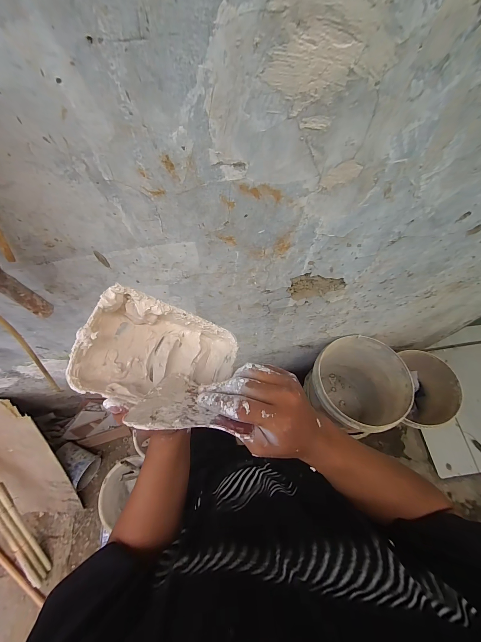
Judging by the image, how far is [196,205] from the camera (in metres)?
0.354

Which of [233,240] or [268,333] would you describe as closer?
[233,240]

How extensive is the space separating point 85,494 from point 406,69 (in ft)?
5.942

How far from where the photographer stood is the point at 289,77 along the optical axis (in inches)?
9.48

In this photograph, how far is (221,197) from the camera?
0.348 metres

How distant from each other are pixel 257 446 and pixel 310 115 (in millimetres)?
345

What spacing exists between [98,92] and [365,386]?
1321mm

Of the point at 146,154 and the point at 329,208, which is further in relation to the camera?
the point at 329,208

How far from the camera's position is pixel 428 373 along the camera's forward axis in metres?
1.221

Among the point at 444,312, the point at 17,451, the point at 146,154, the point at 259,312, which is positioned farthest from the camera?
the point at 17,451

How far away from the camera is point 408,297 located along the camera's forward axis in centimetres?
74.5

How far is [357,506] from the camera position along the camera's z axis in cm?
32.3

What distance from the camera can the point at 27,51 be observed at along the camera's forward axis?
20.1 centimetres

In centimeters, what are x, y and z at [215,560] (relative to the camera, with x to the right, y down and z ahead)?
(-2.4, 23.4, 25.8)

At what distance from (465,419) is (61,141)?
193.6cm

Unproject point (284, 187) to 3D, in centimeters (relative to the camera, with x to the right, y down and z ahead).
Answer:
(5.9, -18.0, 34.9)

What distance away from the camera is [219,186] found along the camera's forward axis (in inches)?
13.06

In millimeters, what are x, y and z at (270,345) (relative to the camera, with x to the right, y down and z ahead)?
(109, 85, 943)

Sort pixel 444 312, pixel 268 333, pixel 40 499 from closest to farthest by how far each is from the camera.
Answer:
1. pixel 268 333
2. pixel 444 312
3. pixel 40 499

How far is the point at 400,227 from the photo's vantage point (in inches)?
18.12

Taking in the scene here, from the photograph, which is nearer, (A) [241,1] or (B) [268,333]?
(A) [241,1]

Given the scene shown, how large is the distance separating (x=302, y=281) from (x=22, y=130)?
1.614 feet

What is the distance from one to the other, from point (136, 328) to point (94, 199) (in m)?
0.171
